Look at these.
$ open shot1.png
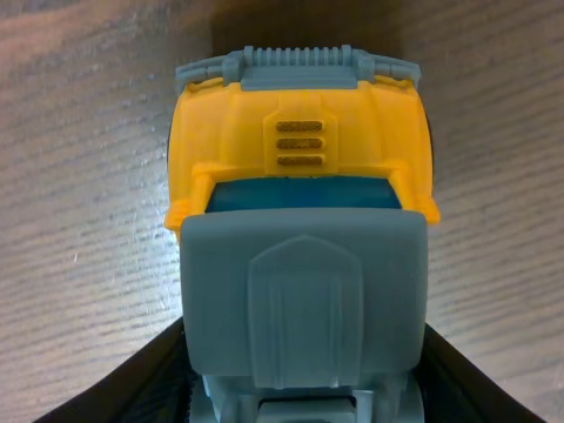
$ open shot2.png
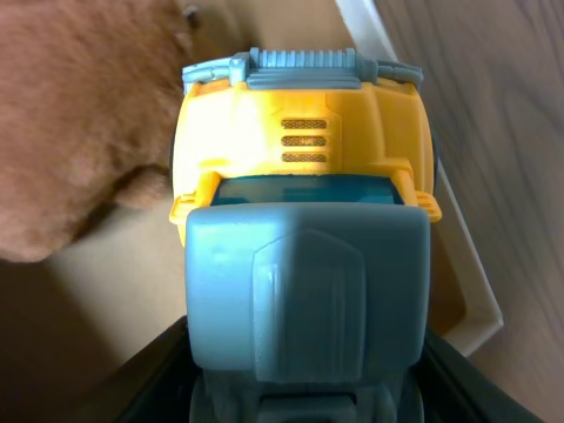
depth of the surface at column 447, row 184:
238 mm
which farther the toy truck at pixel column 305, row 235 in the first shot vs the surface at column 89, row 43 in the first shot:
The surface at column 89, row 43 in the first shot
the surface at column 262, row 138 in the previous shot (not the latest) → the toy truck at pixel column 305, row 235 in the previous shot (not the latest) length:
22 mm
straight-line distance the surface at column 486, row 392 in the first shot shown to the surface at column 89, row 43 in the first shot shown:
124 mm
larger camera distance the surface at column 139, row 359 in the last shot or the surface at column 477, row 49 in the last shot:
The surface at column 477, row 49 in the last shot
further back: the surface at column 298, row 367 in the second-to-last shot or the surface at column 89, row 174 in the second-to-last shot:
The surface at column 89, row 174 in the second-to-last shot
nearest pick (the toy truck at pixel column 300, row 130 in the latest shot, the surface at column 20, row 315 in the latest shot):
The toy truck at pixel column 300, row 130 in the latest shot
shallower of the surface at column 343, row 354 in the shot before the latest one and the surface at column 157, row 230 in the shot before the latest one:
The surface at column 343, row 354 in the shot before the latest one
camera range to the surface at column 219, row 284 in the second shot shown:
63 mm
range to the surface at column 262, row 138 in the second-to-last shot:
72 mm
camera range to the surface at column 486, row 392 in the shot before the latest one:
61 mm
